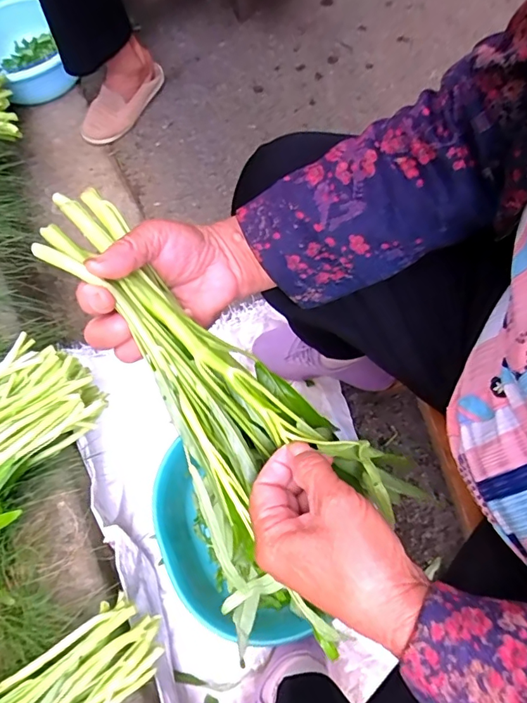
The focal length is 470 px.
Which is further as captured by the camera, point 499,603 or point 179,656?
point 179,656

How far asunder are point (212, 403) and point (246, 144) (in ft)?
2.757

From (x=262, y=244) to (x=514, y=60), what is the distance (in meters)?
0.182

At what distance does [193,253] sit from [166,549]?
48.6cm

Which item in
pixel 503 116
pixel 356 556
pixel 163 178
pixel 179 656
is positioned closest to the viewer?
pixel 356 556

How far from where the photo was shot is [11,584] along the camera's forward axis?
23.91 inches

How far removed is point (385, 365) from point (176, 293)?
0.698ft

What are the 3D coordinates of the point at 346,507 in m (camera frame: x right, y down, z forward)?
(0.043, 0.082, 0.249)

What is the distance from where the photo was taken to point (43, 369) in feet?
2.112

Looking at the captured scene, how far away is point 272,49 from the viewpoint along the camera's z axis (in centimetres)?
110.3

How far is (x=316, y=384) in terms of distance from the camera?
2.663ft

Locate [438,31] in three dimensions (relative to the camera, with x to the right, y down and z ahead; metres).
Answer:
(0.396, -0.726, 1.077)

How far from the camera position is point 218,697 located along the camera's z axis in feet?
2.218

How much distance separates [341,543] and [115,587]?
493 mm

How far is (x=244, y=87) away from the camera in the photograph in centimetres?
106.9

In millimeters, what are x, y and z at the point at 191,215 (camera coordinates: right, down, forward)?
(-148, -280, 976)

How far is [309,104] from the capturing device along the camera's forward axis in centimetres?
103.2

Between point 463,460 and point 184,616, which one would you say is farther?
point 184,616

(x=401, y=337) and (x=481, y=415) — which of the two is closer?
(x=481, y=415)

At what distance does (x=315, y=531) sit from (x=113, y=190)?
0.946m

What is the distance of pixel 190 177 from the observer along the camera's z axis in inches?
39.69

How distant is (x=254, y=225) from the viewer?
345 mm

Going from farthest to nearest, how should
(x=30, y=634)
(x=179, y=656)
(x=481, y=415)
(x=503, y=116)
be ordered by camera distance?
1. (x=179, y=656)
2. (x=30, y=634)
3. (x=481, y=415)
4. (x=503, y=116)
